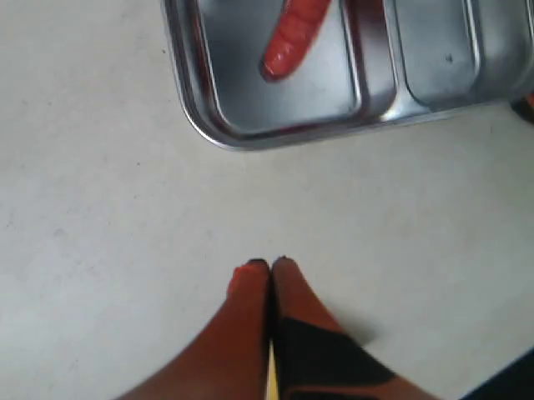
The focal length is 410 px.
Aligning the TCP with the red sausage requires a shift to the right.
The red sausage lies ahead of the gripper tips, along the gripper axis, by 7 in.
